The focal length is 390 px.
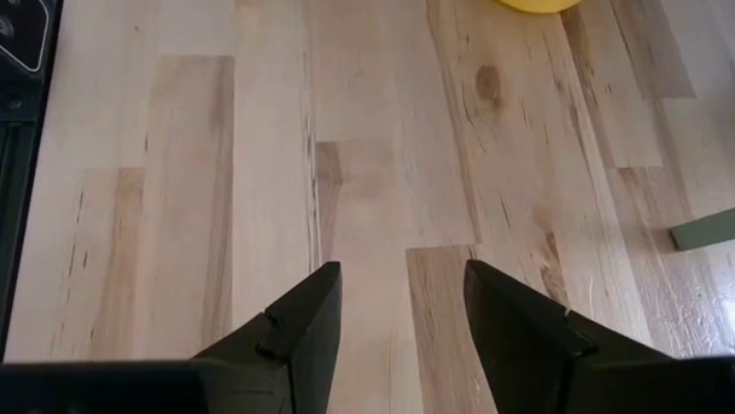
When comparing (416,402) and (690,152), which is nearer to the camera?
(416,402)

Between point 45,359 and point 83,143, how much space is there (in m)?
0.107

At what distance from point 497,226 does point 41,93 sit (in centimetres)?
25.7

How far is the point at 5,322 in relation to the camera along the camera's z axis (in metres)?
0.176

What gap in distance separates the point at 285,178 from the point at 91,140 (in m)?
0.104

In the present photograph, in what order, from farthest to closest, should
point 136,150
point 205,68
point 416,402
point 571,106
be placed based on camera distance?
1. point 571,106
2. point 205,68
3. point 136,150
4. point 416,402

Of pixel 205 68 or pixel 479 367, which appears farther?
pixel 205 68

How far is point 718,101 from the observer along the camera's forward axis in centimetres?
26.9

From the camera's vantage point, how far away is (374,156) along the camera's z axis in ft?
0.735

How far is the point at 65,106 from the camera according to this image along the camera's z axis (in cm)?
21.3

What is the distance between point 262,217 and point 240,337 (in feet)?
0.475

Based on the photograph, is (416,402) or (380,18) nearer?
(416,402)

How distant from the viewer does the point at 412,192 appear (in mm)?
220

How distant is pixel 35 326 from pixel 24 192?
6.6 cm

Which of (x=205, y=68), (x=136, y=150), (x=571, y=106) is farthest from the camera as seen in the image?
(x=571, y=106)

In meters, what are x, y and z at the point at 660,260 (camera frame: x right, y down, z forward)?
(0.171, 0.031, 0.225)

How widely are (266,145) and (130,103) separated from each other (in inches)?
3.08

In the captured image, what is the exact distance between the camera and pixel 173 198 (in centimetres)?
20.3

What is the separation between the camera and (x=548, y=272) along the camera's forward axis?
0.703ft

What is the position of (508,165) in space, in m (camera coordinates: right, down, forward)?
(0.084, -0.024, 0.232)

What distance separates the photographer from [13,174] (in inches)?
7.71

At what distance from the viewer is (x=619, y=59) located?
0.270 m

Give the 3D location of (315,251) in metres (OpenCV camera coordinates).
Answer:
(-0.027, 0.023, 0.203)
